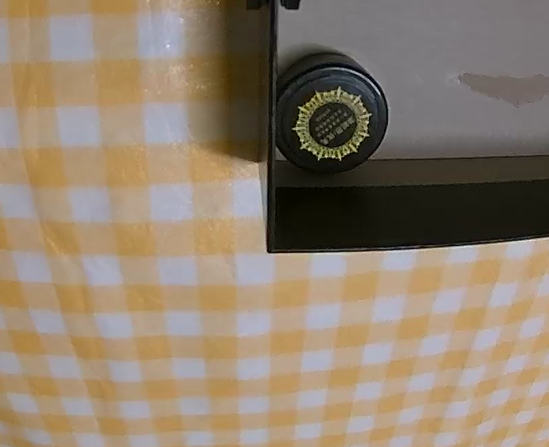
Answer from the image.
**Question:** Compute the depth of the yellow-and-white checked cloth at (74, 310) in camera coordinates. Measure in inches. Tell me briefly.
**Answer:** 10.0 in or so.

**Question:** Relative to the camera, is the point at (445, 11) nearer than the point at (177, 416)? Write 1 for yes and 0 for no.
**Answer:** 1

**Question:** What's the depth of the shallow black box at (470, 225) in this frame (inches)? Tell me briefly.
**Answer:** 6.6 in.

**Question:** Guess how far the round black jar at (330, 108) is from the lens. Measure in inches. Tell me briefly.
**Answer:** Approximately 6.8 in.

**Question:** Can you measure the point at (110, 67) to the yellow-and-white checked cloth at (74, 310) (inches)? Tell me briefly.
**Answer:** My estimate is 5.3 in.

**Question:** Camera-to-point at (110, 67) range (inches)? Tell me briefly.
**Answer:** It's roughly 7.4 in from the lens.

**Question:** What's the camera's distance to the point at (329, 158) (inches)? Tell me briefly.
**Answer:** Roughly 7.0 in from the viewpoint.

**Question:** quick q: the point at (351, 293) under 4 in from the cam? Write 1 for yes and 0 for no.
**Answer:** 0

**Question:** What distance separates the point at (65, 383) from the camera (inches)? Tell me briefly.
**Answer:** Close to 11.3 in.

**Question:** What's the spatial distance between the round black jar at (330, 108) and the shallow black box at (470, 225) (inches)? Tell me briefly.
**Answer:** I get 2.5 in.

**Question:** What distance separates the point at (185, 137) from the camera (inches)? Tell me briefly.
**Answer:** 8.1 in, roughly.

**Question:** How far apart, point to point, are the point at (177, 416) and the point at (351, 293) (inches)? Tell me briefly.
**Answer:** ~5.5 in

